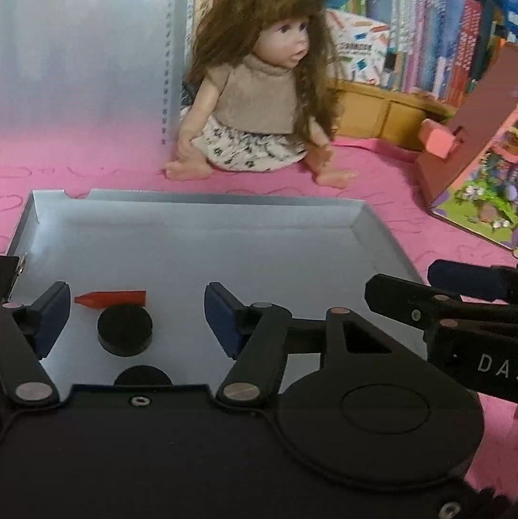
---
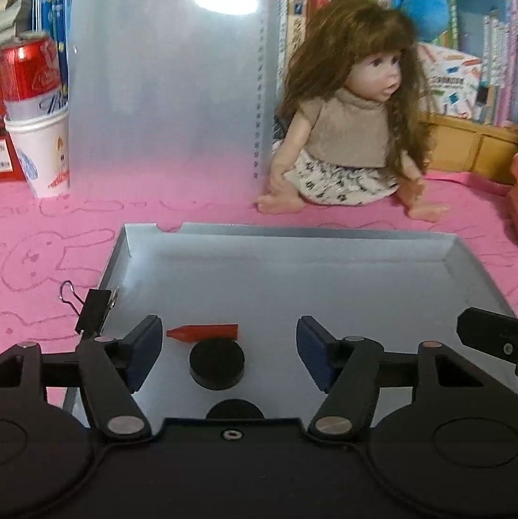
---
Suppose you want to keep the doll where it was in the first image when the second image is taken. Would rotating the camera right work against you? no
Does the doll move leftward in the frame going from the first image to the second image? no
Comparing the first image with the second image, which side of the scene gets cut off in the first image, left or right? left
